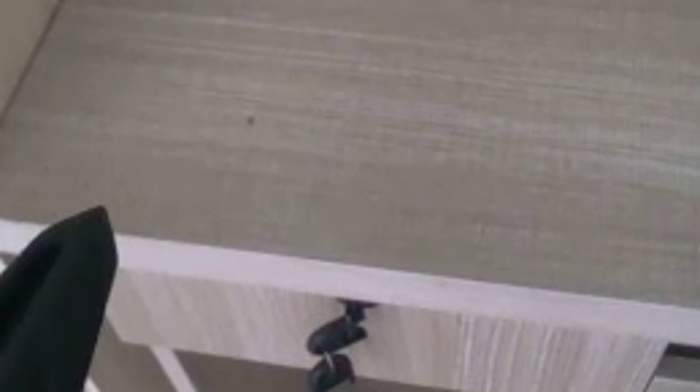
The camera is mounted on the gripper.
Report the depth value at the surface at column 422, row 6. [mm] Approximately 438 mm.
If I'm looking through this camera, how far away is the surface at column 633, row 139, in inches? 15.1 in or so.
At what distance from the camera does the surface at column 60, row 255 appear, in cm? Around 11.4 cm.
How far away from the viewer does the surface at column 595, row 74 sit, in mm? Close to 408 mm.
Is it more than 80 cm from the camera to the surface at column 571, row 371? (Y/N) N
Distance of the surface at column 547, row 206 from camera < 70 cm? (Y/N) Y
